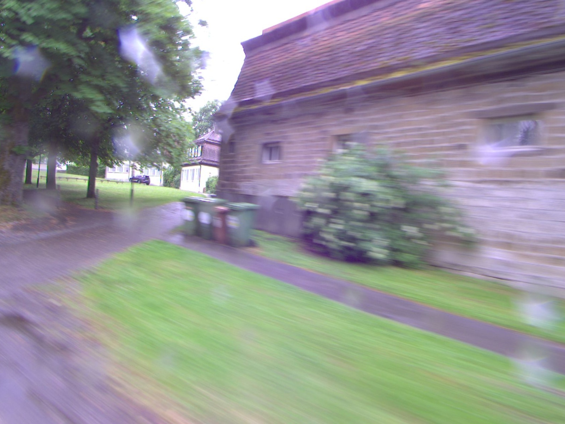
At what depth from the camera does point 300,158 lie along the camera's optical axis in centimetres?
1111

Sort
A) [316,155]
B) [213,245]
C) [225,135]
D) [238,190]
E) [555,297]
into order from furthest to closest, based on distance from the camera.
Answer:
1. [225,135]
2. [238,190]
3. [316,155]
4. [213,245]
5. [555,297]

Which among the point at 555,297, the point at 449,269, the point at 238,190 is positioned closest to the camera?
the point at 555,297

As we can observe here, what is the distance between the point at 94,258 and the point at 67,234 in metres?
2.99

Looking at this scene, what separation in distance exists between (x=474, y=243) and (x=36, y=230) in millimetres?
10819

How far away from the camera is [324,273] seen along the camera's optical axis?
22.4 ft

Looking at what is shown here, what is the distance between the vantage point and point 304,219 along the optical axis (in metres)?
9.94

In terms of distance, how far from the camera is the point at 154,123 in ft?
66.2

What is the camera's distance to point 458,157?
25.3 feet

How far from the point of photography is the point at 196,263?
6846 mm

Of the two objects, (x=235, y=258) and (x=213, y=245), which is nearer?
(x=235, y=258)

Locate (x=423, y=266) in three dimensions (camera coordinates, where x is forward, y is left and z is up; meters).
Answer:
(7.70, -3.15, -1.17)

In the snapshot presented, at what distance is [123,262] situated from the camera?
6817 millimetres

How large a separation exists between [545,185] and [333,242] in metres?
4.16

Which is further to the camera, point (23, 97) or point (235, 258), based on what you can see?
point (23, 97)

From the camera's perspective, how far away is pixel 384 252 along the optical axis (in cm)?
744

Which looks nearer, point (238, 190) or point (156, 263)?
point (156, 263)

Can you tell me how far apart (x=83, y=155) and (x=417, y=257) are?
3026cm

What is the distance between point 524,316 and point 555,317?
17.9 inches

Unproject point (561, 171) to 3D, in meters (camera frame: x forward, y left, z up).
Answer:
(6.43, -5.16, 0.72)

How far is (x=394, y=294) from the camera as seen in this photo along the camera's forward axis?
5671 millimetres

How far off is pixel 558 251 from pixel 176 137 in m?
19.5

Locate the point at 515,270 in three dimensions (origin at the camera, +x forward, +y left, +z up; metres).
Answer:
(6.85, -4.63, -1.13)
